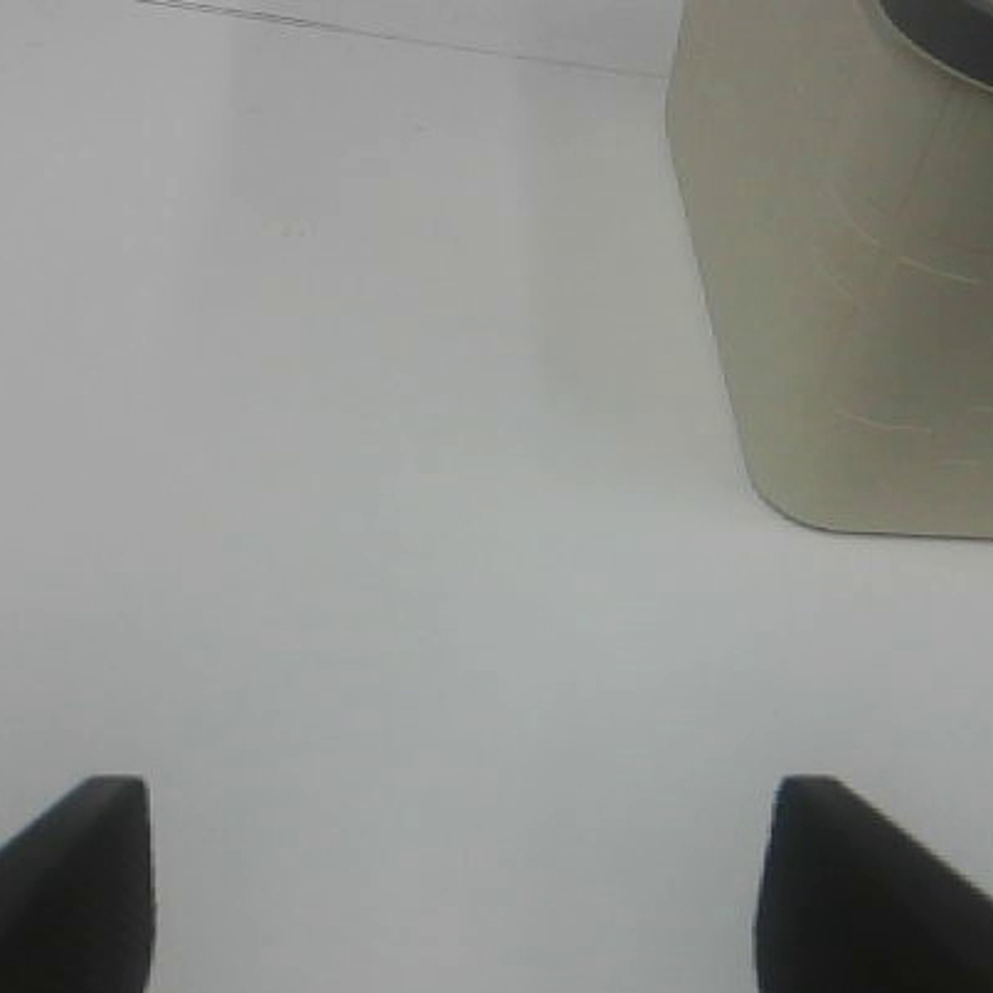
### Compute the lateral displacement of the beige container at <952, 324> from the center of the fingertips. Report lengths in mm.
right by 167 millimetres

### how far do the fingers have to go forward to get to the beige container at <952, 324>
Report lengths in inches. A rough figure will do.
12 inches

